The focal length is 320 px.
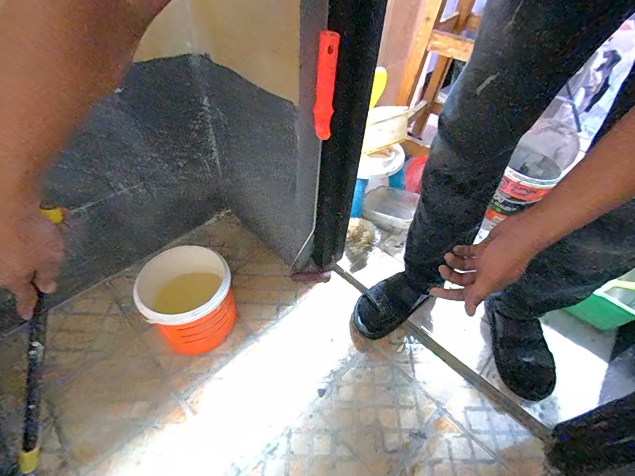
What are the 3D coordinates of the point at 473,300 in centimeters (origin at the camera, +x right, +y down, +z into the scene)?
(21.8, 8.8, 44.2)

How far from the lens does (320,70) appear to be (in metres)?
0.51

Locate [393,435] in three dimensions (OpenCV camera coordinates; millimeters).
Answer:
(161, 420, 670)

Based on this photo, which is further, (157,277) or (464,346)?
(464,346)

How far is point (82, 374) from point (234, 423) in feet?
1.20

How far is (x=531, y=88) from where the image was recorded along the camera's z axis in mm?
470

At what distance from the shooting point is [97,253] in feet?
2.72

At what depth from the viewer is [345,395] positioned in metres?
0.72

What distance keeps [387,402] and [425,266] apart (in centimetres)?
32.7

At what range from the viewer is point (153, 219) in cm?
90.9

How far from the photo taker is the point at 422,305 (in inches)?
33.43

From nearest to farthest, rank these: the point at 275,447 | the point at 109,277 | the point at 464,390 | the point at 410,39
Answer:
the point at 275,447 → the point at 464,390 → the point at 109,277 → the point at 410,39

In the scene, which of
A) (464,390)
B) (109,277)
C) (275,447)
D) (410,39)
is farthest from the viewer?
(410,39)

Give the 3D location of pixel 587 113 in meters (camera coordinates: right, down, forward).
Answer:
(1.335, -0.614, 1.560)

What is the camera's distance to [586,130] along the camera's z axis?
154.9 cm

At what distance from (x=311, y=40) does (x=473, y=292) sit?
44.3 cm

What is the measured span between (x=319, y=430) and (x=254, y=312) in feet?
1.06

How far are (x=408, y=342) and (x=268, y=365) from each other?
353mm

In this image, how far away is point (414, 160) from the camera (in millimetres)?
1089

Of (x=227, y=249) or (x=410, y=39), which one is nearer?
(x=227, y=249)

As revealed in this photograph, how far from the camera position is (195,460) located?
62.7cm

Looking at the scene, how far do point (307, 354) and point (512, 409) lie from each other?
1.638ft

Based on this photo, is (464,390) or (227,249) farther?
(227,249)
